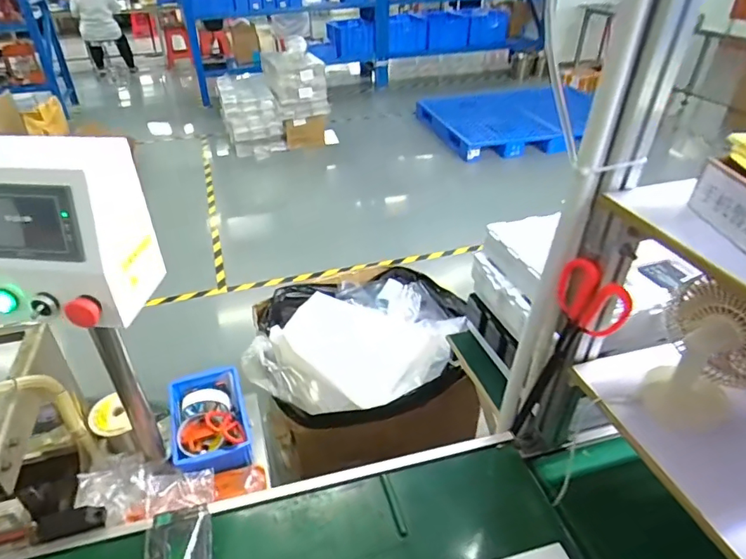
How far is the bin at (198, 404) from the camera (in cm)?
95.0
